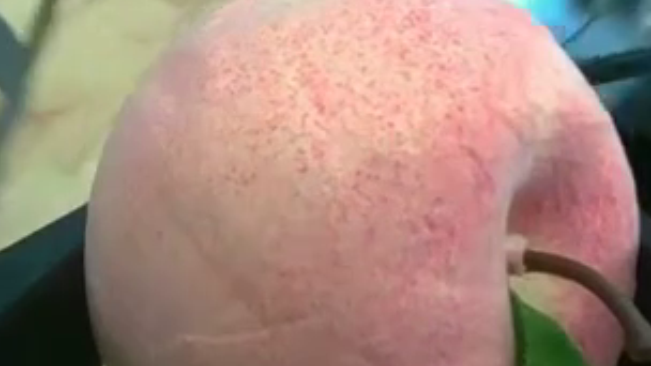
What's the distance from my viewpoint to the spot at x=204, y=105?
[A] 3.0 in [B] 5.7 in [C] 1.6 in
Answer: [A]
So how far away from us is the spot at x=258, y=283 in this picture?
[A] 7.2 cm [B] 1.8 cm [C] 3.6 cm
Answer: [A]
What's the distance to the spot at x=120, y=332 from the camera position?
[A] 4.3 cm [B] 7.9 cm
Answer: [B]
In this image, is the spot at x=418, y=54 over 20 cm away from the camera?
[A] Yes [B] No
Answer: [B]
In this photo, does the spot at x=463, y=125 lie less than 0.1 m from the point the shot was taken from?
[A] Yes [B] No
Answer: [A]
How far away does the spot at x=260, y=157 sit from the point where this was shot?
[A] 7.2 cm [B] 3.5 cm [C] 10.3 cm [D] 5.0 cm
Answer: [A]
